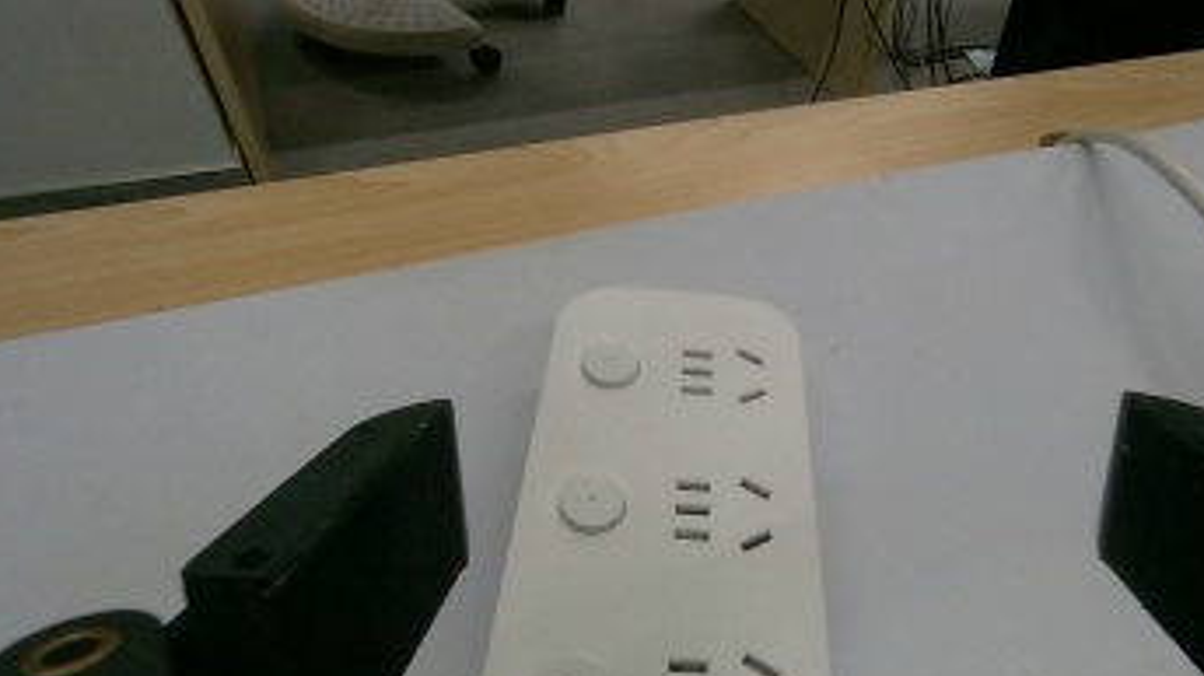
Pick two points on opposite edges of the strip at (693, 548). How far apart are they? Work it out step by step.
Physical span ≈ 6.6 cm
Endpoints: (512, 548), (817, 548)
Span in the image = 817 - 512 = 305 px
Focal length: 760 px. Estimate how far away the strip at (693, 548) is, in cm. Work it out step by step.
Distance = focal length × physical span / span in the image = 760 × 6.6 / 305 = 16.4 cm
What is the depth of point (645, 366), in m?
0.20
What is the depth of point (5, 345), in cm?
22.2
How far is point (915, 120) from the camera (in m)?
0.41
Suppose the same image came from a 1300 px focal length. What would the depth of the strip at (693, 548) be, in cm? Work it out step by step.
Distance = focal length × physical span / span in the image = 1300 × 6.6 / 305 = 28.1 cm
